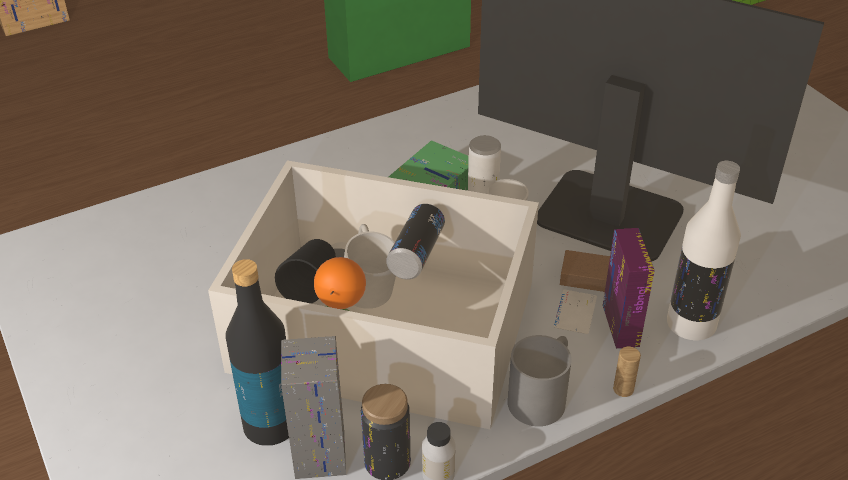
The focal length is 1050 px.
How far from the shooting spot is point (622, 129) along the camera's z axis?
1.641m

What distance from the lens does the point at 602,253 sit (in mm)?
1730

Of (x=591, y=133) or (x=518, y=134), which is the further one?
(x=518, y=134)

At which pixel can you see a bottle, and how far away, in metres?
(256,359), 1.325 metres

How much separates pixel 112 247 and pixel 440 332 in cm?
67.0

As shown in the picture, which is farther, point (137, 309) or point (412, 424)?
point (137, 309)

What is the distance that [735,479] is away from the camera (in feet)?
7.947

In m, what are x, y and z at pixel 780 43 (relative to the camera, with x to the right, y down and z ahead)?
(0.495, -0.273, 1.455)

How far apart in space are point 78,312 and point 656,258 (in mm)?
926

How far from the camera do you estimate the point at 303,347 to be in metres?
1.317

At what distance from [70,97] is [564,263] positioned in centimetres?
246.3

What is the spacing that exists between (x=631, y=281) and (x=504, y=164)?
495 millimetres

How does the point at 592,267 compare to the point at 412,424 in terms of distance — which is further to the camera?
the point at 592,267

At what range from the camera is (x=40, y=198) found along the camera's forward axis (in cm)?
319.6

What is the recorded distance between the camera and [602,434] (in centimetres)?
252.0

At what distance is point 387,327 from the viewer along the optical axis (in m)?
1.379

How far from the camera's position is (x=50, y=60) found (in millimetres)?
3778

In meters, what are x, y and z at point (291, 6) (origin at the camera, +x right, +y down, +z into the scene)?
(-0.513, -0.904, 4.058)

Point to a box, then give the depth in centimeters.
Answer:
[627, 287], 148.6 centimeters
